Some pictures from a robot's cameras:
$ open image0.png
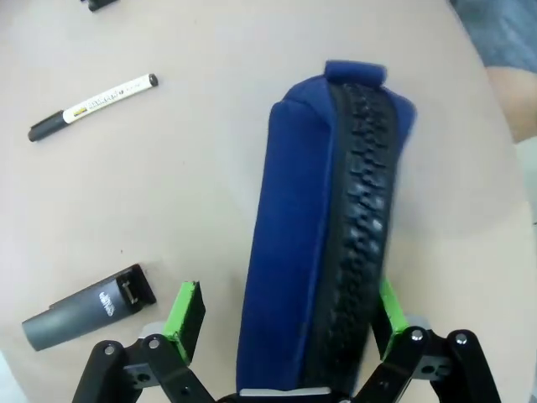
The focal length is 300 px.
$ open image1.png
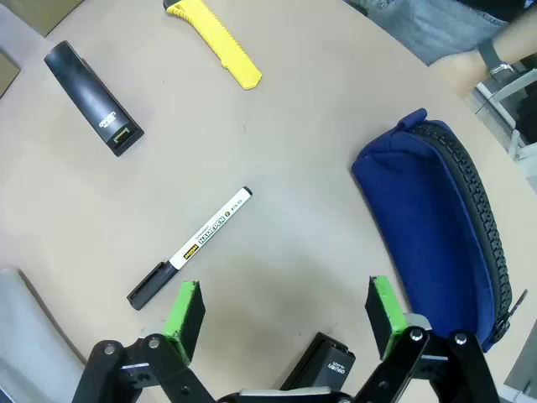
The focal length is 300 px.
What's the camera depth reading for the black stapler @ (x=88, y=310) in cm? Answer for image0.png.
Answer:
about 17.6 centimetres
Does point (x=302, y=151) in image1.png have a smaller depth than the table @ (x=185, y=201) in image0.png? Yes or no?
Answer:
no
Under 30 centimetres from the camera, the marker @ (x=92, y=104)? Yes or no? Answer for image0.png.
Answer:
yes
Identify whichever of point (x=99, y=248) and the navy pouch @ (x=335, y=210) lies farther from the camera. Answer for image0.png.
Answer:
point (x=99, y=248)
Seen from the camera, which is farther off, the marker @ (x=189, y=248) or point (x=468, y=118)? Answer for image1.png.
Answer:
point (x=468, y=118)
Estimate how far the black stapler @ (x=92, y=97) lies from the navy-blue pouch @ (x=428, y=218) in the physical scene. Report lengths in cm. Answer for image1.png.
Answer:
about 29.0 centimetres
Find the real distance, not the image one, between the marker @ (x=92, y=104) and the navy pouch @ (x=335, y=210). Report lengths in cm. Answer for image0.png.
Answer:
about 20.9 centimetres
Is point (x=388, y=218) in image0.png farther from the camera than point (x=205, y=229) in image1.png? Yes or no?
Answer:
no
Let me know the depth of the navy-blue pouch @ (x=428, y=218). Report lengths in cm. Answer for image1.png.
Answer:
about 21.9 centimetres
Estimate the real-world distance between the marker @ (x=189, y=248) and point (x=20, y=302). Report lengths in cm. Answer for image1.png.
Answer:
about 19.0 centimetres
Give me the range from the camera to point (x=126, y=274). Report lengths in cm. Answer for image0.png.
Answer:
about 19.5 centimetres
